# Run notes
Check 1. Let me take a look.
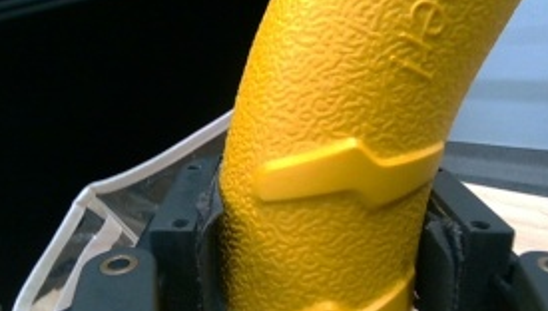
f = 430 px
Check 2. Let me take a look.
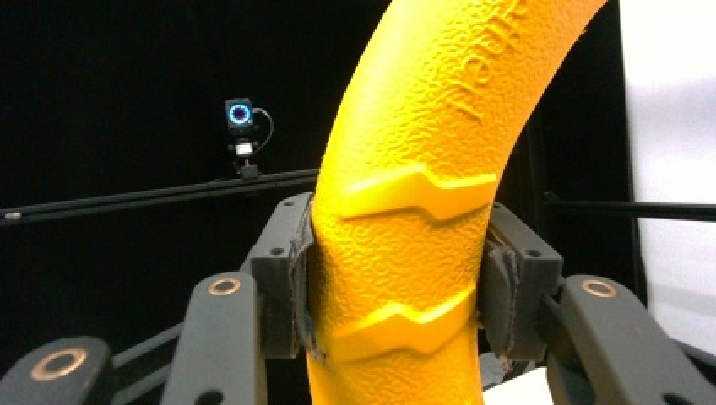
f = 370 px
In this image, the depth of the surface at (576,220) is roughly 130 cm.
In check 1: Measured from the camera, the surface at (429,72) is 7 cm away.
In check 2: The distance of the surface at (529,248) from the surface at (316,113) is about 115 cm.
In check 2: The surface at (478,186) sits 7 cm from the camera.
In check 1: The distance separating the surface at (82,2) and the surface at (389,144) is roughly 126 cm.
